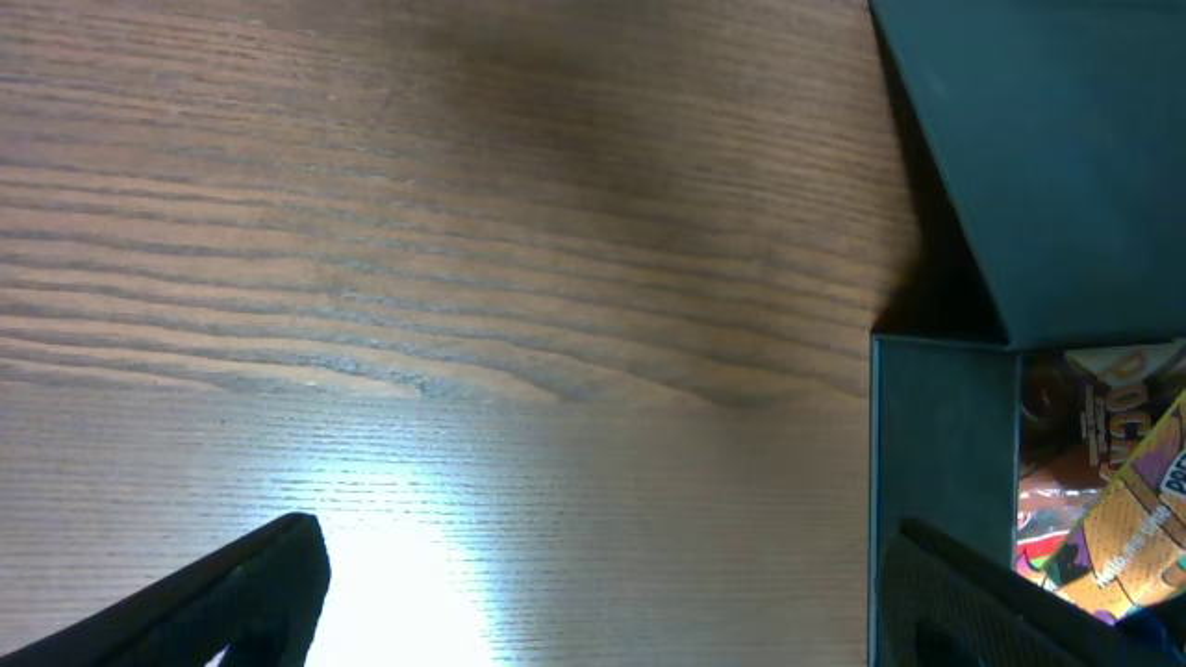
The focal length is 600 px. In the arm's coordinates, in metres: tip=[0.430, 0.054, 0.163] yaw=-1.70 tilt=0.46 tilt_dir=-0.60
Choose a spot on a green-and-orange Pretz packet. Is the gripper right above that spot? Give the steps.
Green-and-orange Pretz packet: at (1114, 567)
Going straight down, the gripper lands at: (508, 392)
Offset right in the picture ~ 0.223 m
Offset up in the picture ~ -0.059 m
Picture right, in the arm's axes = (cos(yaw), sin(yaw)) = (cos(-1.70), sin(-1.70)) = (-0.129, -0.992)
Picture up, in the arm's axes = (-sin(yaw), cos(yaw)) = (0.992, -0.129)
Move = offset right * picture right + offset up * picture up = 0.223 * (-0.129, -0.992) + (-0.059) * (0.992, -0.129) = (-0.087, -0.214) m
New position = tip + move = (0.430, 0.054) + (-0.087, -0.214) = (0.343, -0.160) m
Length of the move = sqrt((-0.087)**2 + (-0.214)**2) = 0.231 m
Lined up (within 0.02 m)? 0.231 >= 0.02, so no
